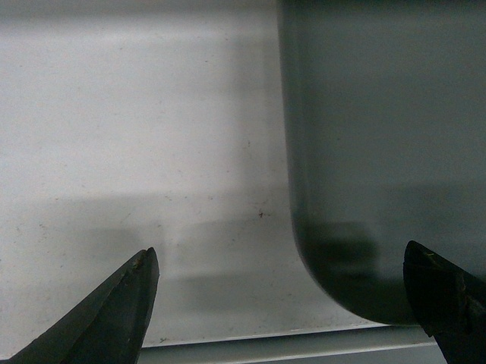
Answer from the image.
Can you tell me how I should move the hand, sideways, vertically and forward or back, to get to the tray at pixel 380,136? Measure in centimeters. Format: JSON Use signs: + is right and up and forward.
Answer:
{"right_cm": 4.4, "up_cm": 2.6, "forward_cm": 4.0}
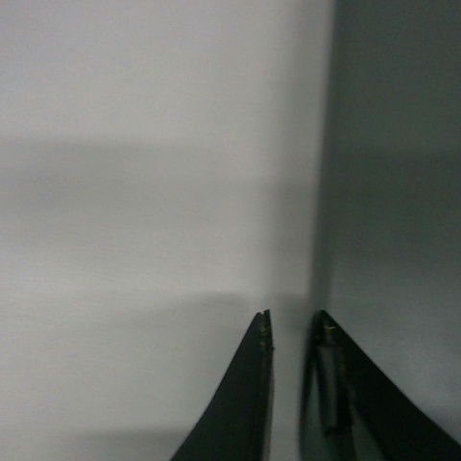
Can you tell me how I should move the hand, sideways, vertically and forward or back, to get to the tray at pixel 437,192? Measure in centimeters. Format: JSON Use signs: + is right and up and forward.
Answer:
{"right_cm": 4.2, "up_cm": 2.6, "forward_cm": 2.4}
